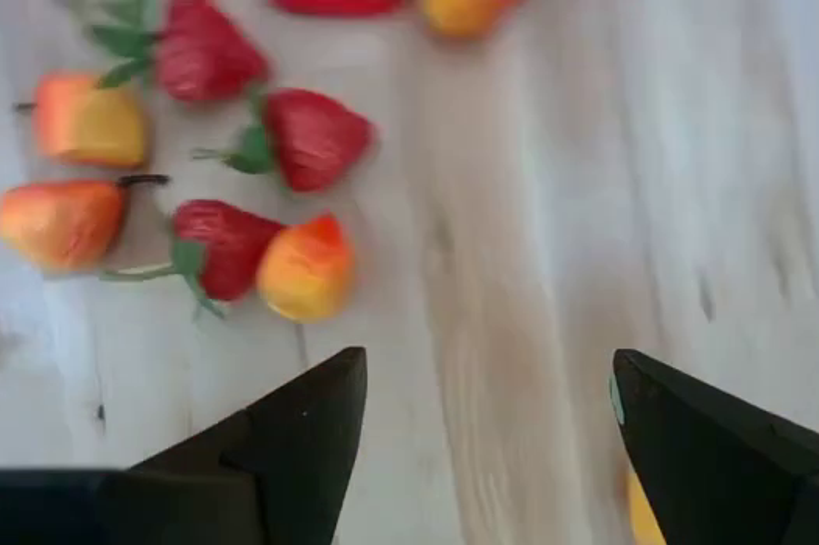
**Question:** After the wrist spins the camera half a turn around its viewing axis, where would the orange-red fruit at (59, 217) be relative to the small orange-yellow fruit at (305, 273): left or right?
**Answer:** right

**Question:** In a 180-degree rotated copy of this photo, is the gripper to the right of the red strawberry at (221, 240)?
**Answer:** no

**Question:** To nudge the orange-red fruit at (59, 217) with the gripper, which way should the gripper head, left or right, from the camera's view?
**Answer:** left

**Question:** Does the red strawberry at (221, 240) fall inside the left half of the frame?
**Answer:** yes

